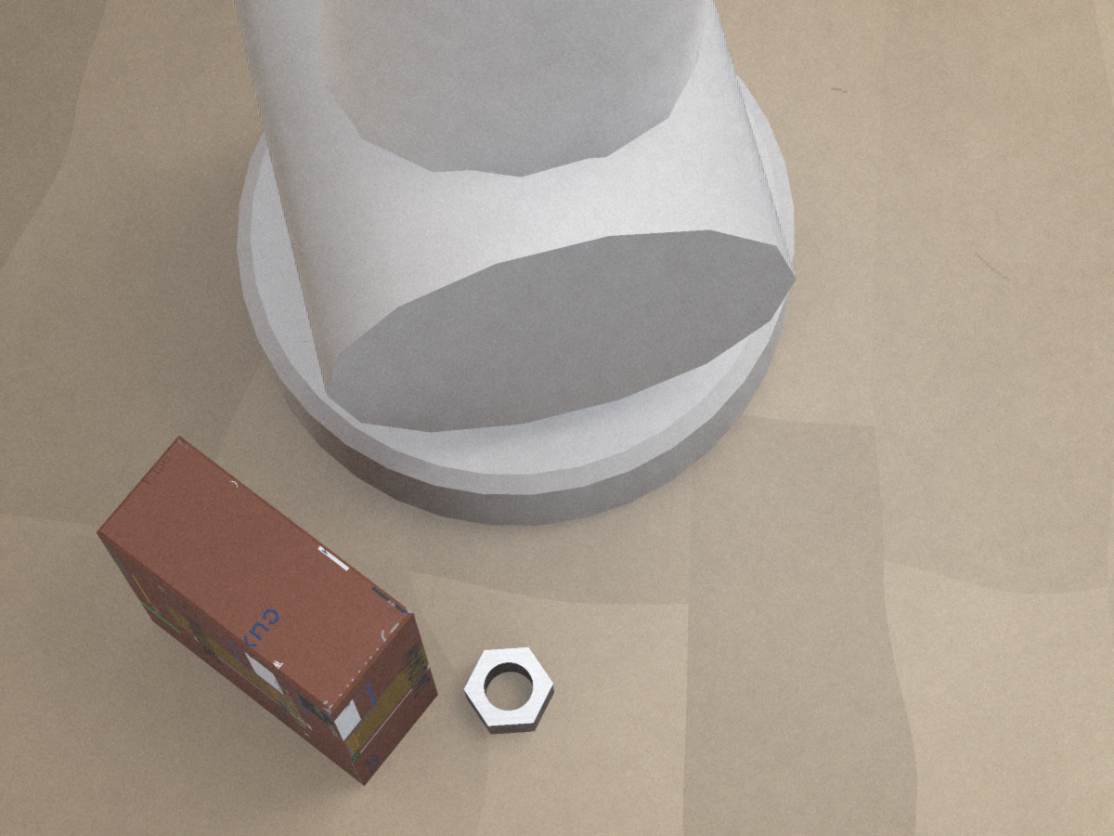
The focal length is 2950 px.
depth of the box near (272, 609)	667 mm
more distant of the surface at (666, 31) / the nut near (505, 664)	the nut near (505, 664)
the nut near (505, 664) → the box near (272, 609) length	89 mm
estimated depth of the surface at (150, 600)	714 mm
